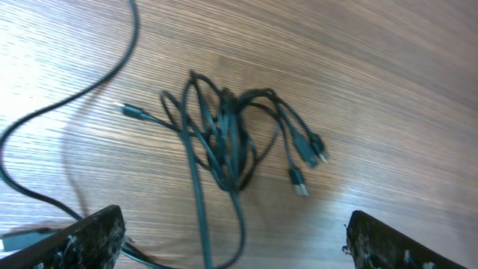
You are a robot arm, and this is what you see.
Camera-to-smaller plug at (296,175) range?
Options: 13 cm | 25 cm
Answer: 25 cm
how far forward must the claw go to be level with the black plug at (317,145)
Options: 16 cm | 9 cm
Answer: 16 cm
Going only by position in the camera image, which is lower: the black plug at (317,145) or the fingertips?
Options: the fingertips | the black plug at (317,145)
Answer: the fingertips
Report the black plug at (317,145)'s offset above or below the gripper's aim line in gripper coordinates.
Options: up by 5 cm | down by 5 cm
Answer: down by 5 cm
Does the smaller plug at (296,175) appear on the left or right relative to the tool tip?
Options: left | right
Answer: right
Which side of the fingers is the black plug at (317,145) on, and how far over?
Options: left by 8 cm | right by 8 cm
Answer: right by 8 cm
